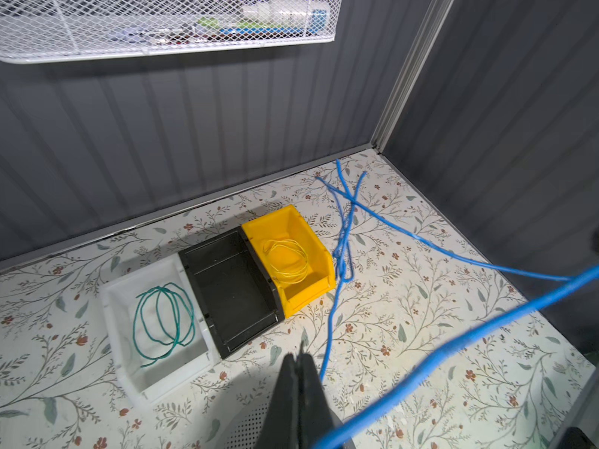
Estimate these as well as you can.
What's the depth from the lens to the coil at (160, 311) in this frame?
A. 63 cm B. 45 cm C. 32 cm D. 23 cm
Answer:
B
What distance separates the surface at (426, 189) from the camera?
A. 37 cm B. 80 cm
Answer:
B
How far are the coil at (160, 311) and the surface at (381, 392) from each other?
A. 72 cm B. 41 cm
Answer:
B
